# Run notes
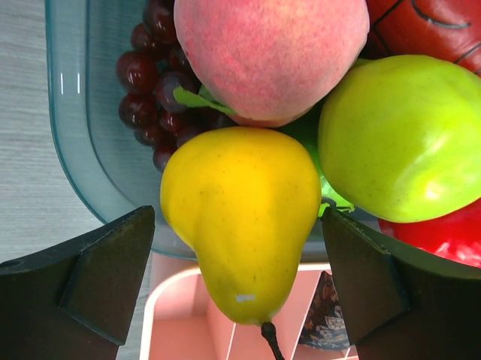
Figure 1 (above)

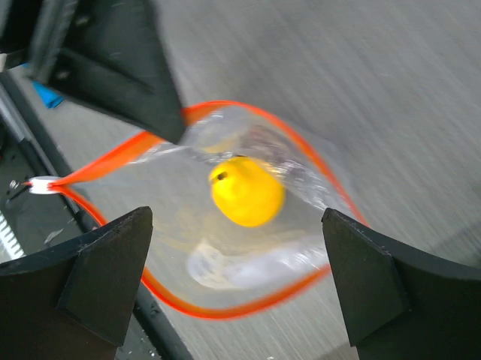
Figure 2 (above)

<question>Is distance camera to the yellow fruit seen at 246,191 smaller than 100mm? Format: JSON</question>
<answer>{"value": false}</answer>
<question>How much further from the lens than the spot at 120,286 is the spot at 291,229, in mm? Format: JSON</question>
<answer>{"value_mm": 284}</answer>
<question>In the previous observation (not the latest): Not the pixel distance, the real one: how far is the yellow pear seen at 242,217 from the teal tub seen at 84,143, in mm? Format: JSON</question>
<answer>{"value_mm": 81}</answer>
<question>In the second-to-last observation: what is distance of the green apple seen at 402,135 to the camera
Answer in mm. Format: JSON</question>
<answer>{"value_mm": 104}</answer>
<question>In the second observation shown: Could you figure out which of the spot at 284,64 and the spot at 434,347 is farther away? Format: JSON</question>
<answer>{"value": "spot at 284,64"}</answer>
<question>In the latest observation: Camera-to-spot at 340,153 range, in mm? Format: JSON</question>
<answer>{"value_mm": 386}</answer>
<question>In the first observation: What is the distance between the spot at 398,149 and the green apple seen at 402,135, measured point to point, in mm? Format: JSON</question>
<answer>{"value_mm": 5}</answer>
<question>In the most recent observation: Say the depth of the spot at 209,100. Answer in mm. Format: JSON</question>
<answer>{"value_mm": 415}</answer>
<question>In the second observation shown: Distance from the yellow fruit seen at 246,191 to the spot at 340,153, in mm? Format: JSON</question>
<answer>{"value_mm": 174}</answer>
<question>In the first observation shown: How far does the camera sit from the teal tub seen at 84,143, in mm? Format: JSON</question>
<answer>{"value_mm": 131}</answer>
